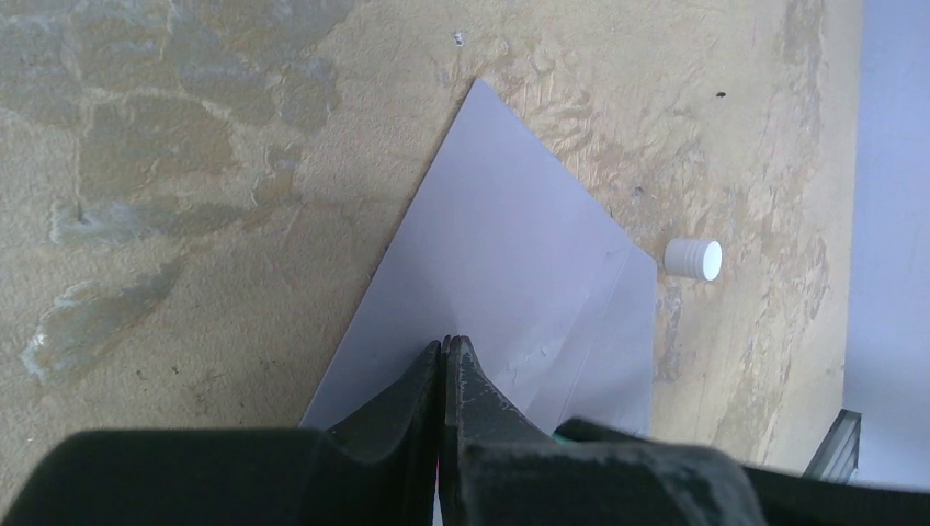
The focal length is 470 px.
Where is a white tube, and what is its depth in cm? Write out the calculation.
Pixel: (692, 260)
Endpoints: (665, 253), (721, 261)
Size in pixels = sqrt((721 - 665)^2 + (261 - 253)^2) = 57 px
Physical size: about 2.6 cm
Depth = focal length * physical size / size in pixels = 470 * 2.6 / 57 = 21.4 cm
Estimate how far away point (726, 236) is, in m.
0.28
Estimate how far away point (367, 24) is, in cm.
12.6
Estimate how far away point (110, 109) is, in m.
0.09
